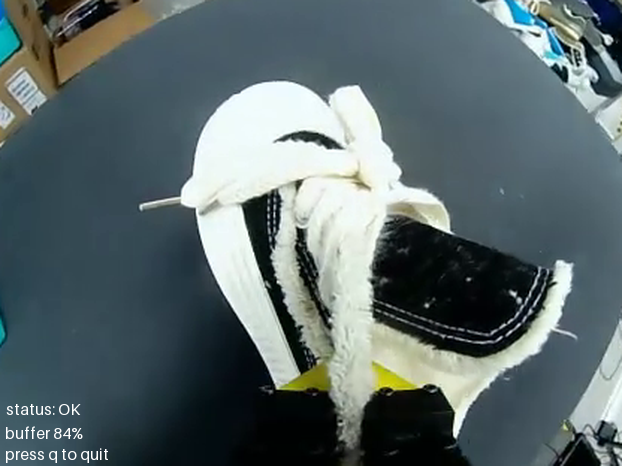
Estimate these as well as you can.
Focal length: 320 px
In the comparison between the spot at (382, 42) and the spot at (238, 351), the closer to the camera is the spot at (238, 351).
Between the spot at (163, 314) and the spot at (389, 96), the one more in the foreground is the spot at (163, 314).
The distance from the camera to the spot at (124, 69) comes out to 0.300 m.
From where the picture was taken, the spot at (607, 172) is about 0.312 m away.
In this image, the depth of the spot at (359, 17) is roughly 0.346 m.
